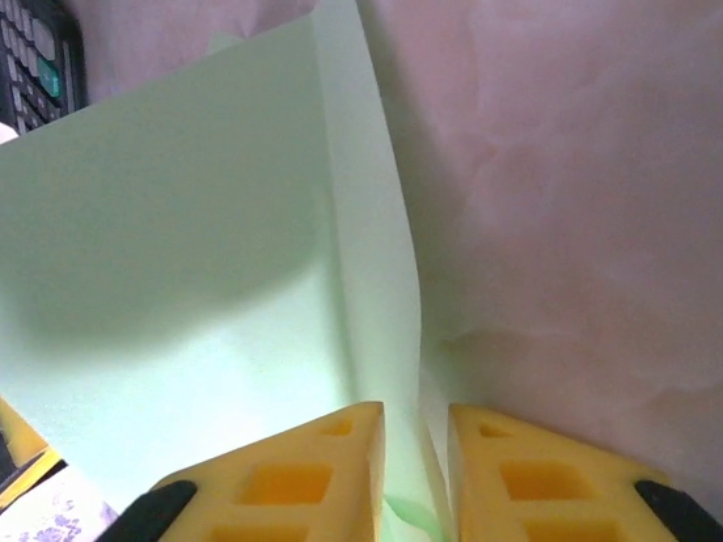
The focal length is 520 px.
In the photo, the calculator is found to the left of the gripper.
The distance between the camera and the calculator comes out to 297 millimetres.
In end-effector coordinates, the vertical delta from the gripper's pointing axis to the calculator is 19 millimetres up.
